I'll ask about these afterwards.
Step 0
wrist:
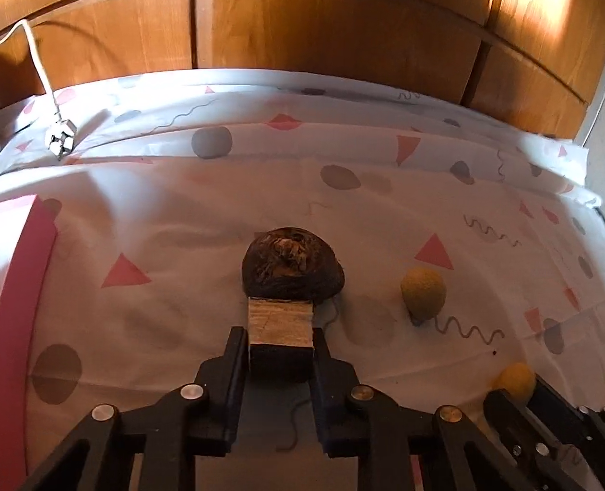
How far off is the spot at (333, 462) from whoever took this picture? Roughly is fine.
4 in.

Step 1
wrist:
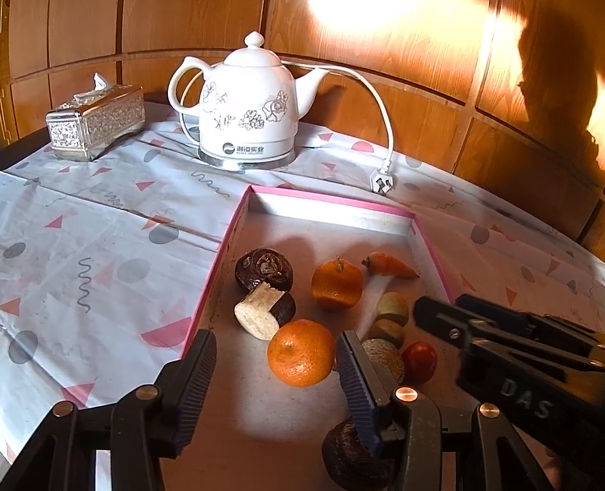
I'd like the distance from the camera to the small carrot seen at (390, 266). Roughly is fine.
10 in.

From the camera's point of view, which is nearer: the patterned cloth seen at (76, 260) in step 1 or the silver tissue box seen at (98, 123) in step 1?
The patterned cloth.

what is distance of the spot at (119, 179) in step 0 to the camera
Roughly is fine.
7 in.

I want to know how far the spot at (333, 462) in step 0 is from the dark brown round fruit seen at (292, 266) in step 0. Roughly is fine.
3 in.

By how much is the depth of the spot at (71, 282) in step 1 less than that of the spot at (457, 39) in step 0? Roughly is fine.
4 in.

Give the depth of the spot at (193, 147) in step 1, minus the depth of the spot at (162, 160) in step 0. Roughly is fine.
10 in.

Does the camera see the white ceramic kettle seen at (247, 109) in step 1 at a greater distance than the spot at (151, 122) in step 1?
No.

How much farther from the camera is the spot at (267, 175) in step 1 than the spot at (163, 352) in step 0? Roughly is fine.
11 in.

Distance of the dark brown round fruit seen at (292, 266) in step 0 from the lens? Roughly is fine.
5 in.

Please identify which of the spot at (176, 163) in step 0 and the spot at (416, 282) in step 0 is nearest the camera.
The spot at (416, 282) in step 0.

